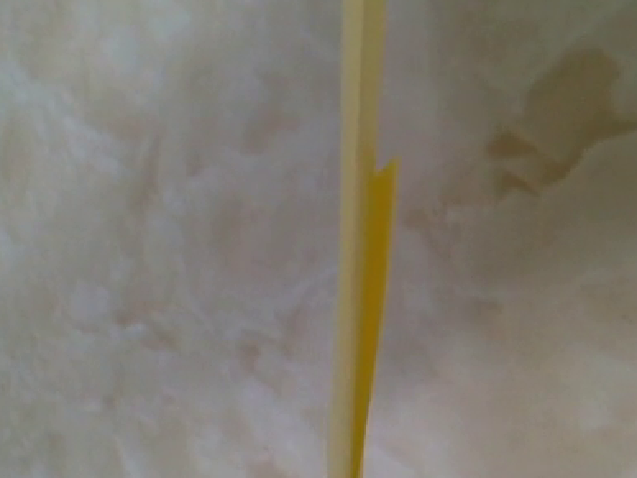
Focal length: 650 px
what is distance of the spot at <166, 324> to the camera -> 29.9 centimeters
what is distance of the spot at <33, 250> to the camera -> 38.3 centimeters
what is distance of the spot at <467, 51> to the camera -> 19.1 centimeters
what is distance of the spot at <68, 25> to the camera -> 33.7 centimeters
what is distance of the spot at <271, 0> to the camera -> 24.1 centimeters
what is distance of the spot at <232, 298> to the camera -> 26.7 centimeters
